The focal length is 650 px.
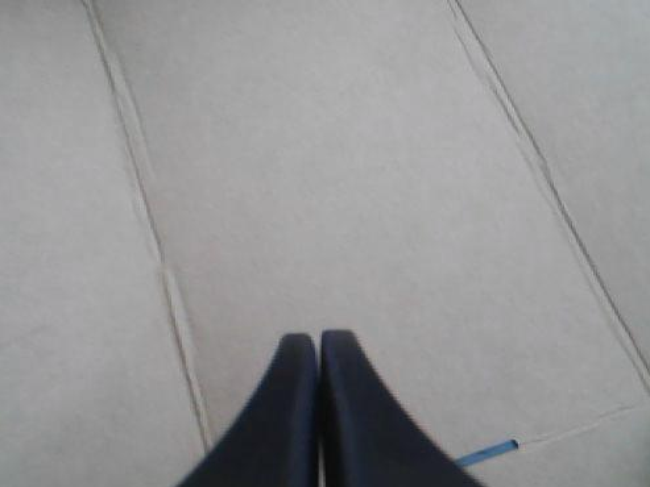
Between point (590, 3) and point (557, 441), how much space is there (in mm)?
208

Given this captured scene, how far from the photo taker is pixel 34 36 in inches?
12.84

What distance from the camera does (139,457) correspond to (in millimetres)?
268

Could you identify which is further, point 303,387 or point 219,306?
point 219,306

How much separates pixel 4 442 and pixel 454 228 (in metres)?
0.209

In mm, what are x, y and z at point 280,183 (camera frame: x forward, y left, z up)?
(299, 21, 28)

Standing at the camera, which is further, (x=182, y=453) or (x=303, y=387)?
(x=182, y=453)

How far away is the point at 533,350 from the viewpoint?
10.79 inches

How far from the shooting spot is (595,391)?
269 millimetres

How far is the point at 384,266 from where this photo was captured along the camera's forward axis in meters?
0.287

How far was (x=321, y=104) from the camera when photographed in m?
0.310

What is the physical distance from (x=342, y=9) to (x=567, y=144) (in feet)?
0.418

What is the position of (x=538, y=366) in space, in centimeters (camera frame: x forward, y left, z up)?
(27.2, -8.7, -5.0)

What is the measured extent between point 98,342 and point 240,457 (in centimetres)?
22.2

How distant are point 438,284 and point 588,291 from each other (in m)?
0.062

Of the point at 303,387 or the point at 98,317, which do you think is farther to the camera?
the point at 98,317

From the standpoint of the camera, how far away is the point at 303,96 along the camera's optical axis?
1.022 ft

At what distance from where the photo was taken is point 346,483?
0.240ft

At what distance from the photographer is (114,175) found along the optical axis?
303 millimetres

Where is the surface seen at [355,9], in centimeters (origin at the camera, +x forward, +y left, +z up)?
(32.4, -1.5, 11.8)

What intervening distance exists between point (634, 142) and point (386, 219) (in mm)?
118
